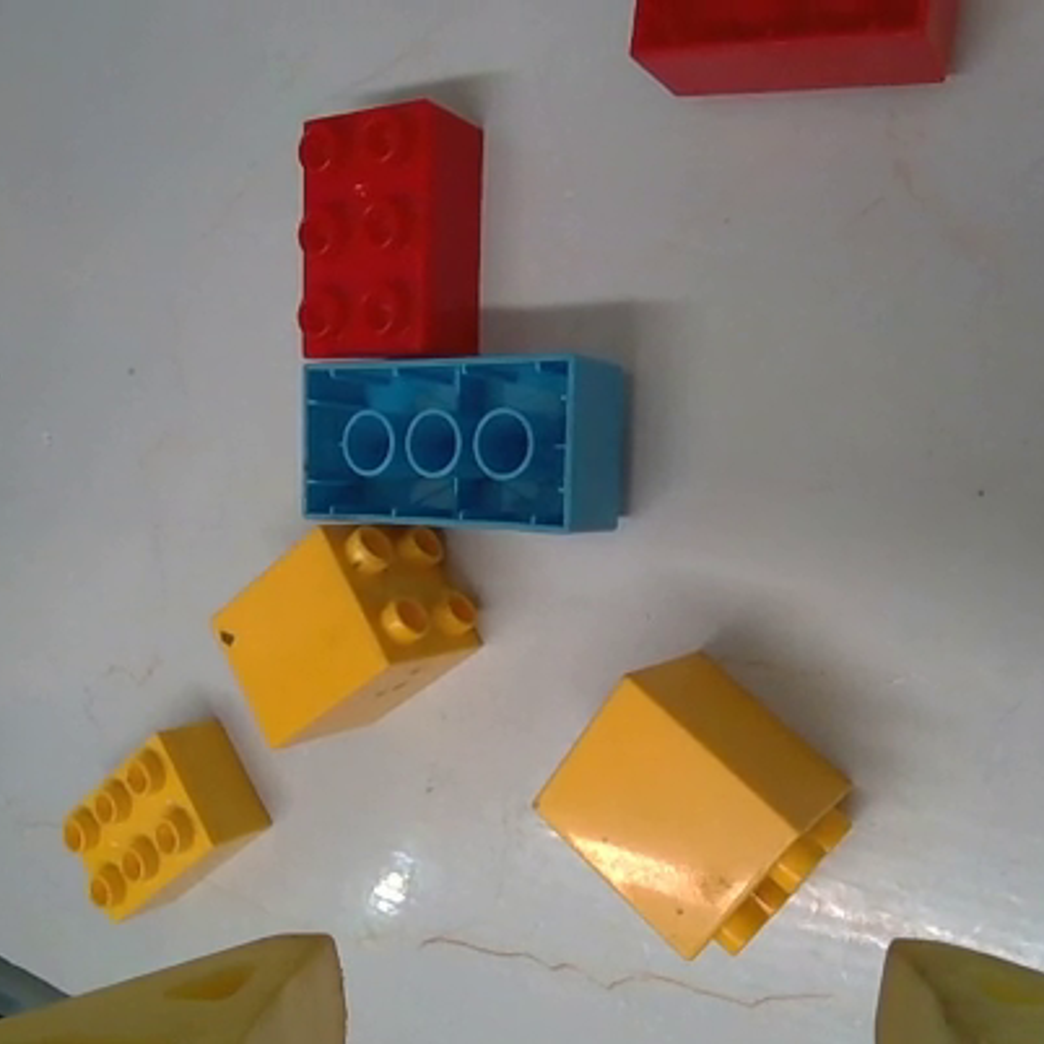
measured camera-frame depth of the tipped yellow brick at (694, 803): 16cm.
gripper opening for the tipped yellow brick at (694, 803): 4cm.
